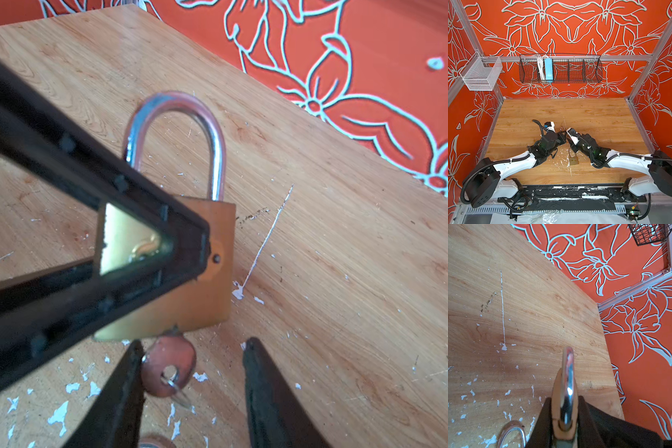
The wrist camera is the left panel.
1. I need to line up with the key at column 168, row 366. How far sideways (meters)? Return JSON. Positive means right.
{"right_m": -0.008}
